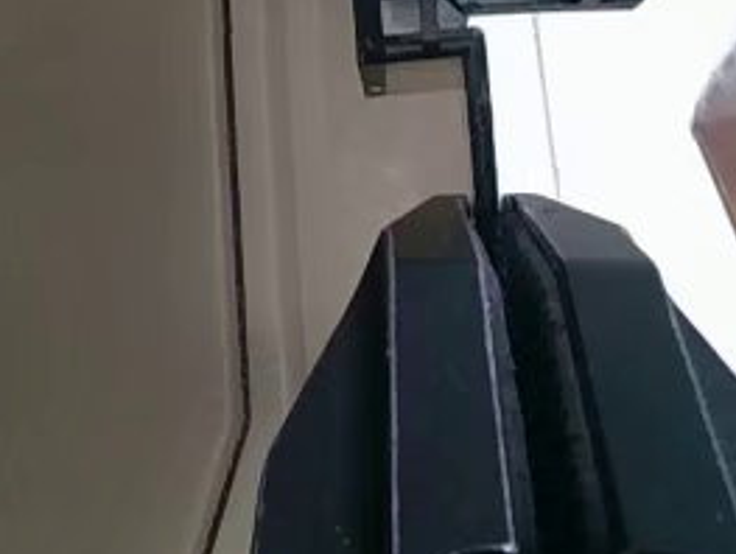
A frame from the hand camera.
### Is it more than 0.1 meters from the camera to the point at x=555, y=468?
No.

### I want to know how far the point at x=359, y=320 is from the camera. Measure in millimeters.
76 millimeters.

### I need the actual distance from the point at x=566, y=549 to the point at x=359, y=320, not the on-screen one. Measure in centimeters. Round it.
2 centimeters.

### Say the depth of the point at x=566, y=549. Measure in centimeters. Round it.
6 centimeters.

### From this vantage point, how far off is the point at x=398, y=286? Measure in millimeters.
77 millimeters.

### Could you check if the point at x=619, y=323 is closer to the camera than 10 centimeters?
Yes.

